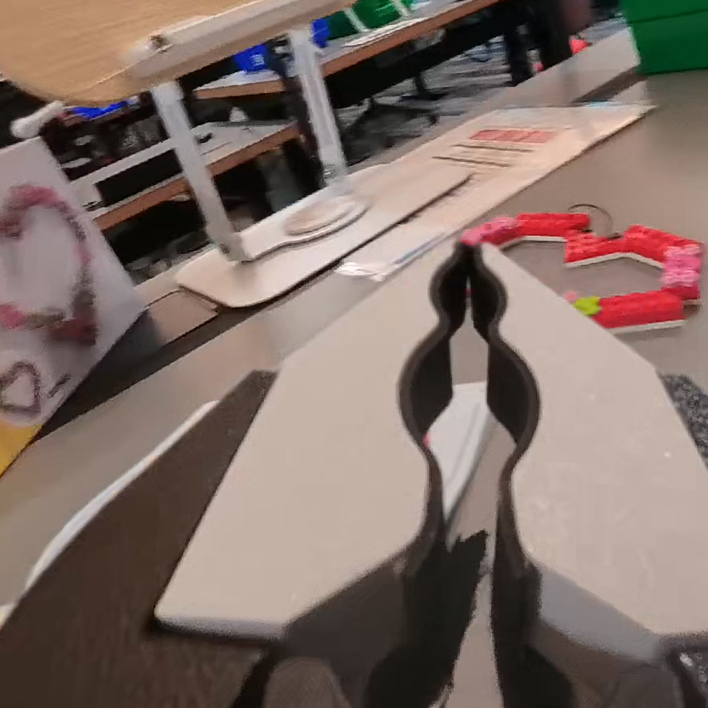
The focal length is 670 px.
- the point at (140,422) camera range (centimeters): 39.2
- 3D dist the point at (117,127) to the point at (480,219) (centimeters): 381.2
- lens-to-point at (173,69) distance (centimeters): 43.8
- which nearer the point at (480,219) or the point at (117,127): point at (480,219)
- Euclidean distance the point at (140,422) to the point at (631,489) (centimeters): 34.9
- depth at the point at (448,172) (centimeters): 55.1
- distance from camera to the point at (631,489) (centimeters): 7.4
